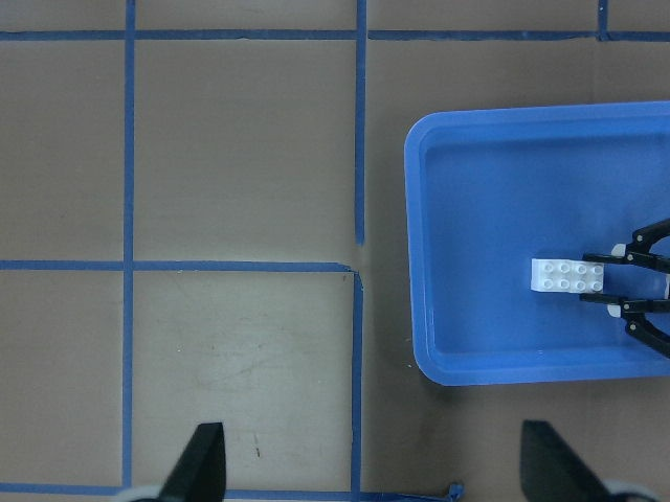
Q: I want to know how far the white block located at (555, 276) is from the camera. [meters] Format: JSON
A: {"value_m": 0.480}
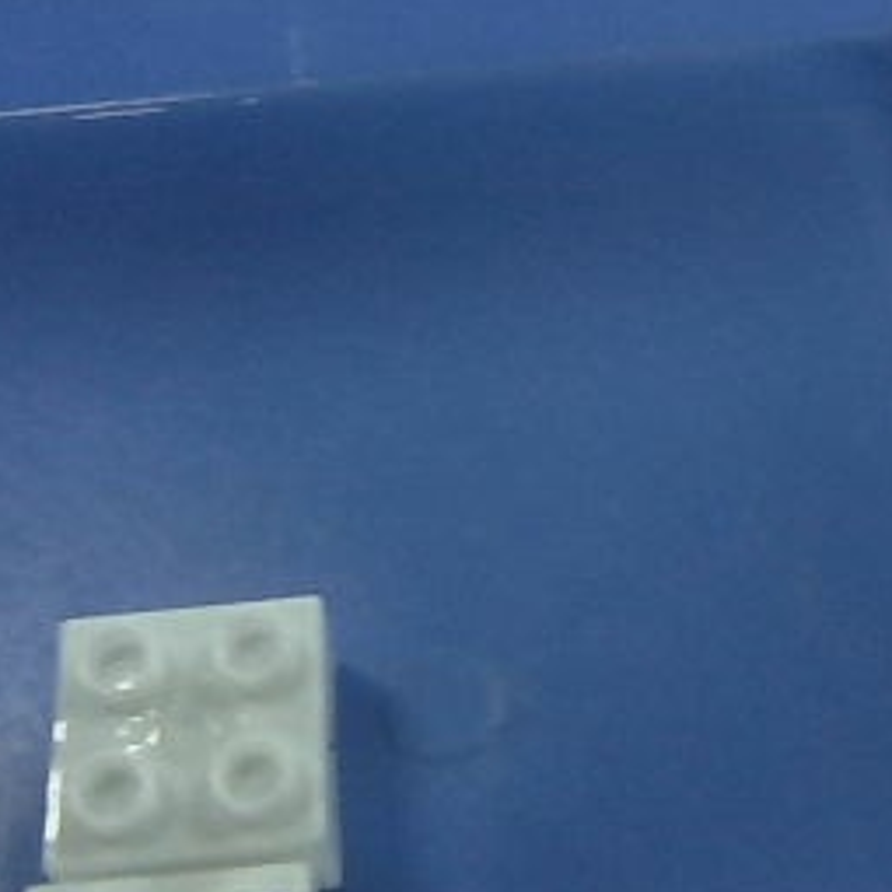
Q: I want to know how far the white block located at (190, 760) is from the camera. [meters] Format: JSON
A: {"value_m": 0.196}
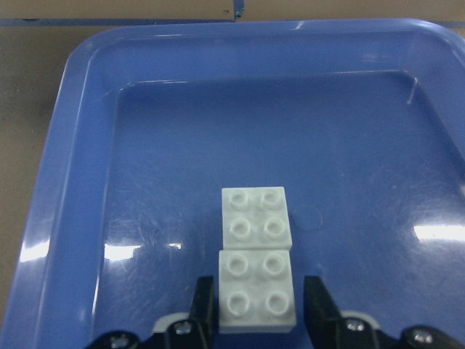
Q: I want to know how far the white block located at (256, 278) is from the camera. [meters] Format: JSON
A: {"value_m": 0.146}
